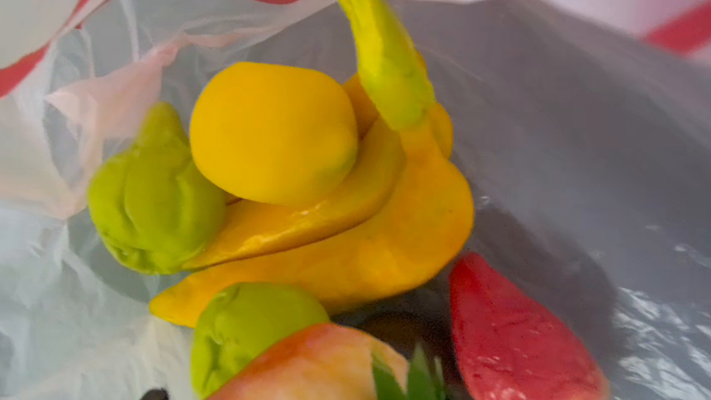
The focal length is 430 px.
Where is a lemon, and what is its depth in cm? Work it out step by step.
Pixel: (272, 121)
Opposite edges: (190, 125), (357, 143)
Apparent size = √((357 - 190)² + (143 - 125)²) = 168 px
Physical size ≈ 7.4 cm
Depth = focal length · physical size / apparent size = 430 · 7.4 / 168 = 18.9 cm
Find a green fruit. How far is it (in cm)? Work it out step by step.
Pixel: (154, 202)
Opposite edges: (113, 156), (210, 240)
Apparent size = √((210 - 113)² + (240 - 156)²) = 128 px
Physical size ≈ 6.1 cm
Depth = focal length · physical size / apparent size = 430 · 6.1 / 128 = 20.5 cm
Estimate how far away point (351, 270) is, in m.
0.190
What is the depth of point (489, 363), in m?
0.158
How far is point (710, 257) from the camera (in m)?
0.165
